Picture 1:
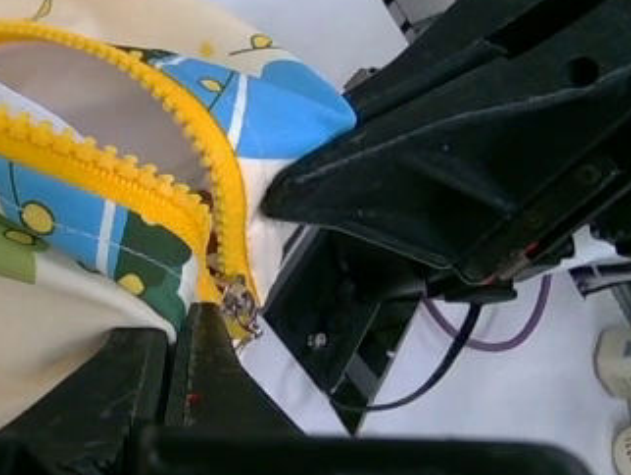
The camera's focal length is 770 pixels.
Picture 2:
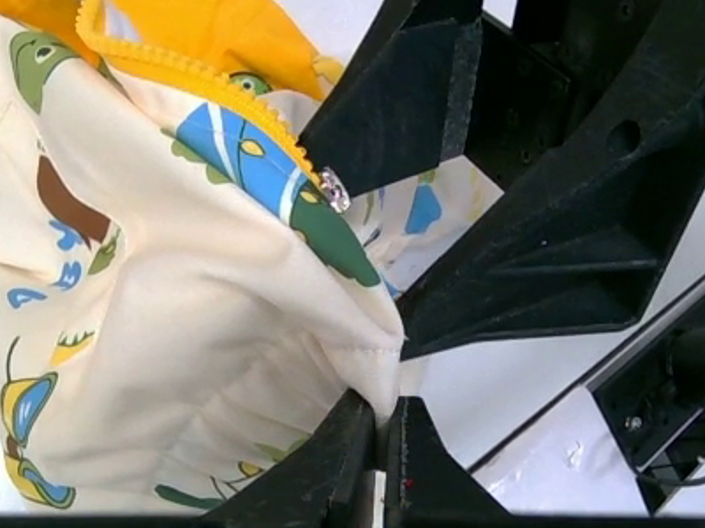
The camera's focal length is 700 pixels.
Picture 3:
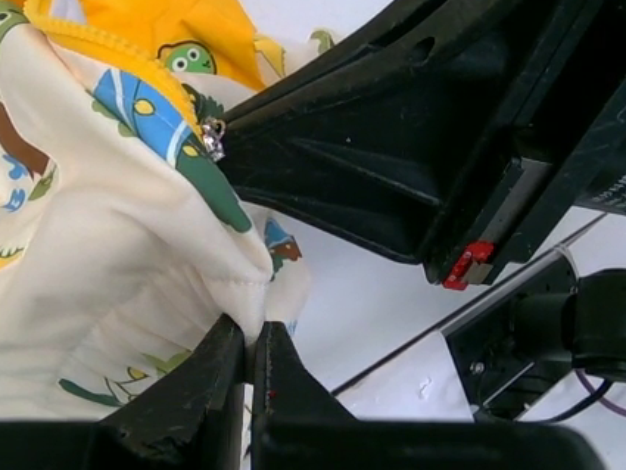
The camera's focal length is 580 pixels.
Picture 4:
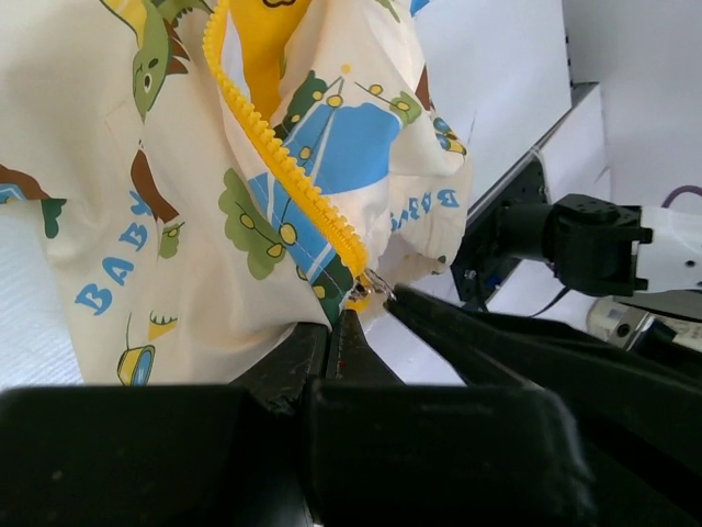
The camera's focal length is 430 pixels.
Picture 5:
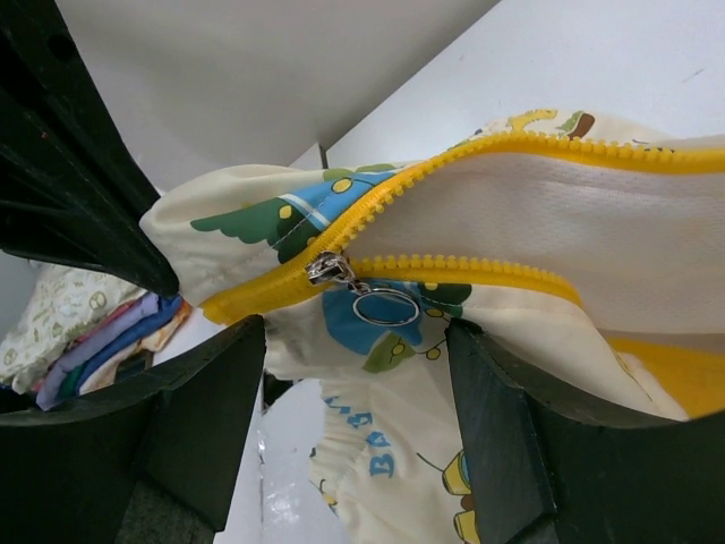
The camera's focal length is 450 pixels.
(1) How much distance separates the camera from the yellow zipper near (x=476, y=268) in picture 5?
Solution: ~5.1 in
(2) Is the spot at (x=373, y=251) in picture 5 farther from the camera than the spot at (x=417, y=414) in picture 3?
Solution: No
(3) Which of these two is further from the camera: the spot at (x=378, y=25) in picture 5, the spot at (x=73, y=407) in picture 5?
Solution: The spot at (x=378, y=25) in picture 5
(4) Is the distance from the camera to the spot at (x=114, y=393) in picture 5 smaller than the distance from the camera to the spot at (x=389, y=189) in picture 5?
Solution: Yes
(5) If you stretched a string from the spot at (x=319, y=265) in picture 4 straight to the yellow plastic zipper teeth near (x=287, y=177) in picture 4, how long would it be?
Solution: ~1.0 in
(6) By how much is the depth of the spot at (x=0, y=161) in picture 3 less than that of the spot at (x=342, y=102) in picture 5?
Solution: 19.5 in
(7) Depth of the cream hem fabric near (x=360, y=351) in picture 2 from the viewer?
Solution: ~5.4 in
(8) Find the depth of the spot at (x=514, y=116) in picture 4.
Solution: ~19.0 in
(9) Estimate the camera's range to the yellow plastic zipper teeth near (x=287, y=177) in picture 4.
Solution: ~4.6 in
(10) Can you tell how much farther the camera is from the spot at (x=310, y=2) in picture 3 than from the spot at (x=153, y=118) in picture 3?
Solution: ~13.9 in
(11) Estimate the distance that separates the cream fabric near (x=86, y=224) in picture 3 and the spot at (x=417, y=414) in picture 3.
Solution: ~16.0 in
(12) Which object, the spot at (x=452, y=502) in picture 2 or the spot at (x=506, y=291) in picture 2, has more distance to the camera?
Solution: The spot at (x=506, y=291) in picture 2
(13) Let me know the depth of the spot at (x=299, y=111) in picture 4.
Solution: ~5.8 in
